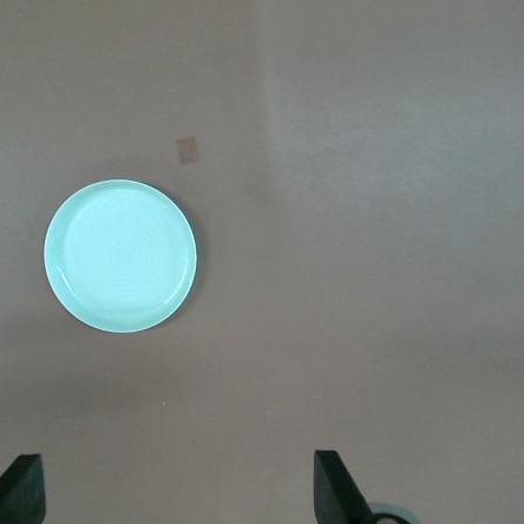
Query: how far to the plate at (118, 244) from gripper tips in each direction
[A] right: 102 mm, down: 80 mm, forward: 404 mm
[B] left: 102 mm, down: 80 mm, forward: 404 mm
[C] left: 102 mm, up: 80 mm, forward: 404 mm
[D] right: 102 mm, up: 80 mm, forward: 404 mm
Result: [C] left: 102 mm, up: 80 mm, forward: 404 mm
